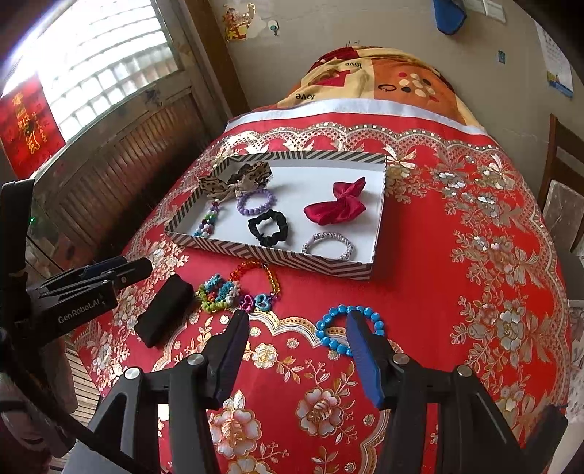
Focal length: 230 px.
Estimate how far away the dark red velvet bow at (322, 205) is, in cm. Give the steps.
Physical span ≈ 7.5 cm
Endpoints: (303, 209), (358, 198)
Span in pixels = √((358 − 303)² + (209 − 198)²) = 56 px
Depth = focal length × physical span / span in pixels = 230 × 7.5 / 56 = 30.8 cm
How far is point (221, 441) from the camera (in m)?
0.167
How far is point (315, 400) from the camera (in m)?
0.182
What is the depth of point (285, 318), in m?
0.240
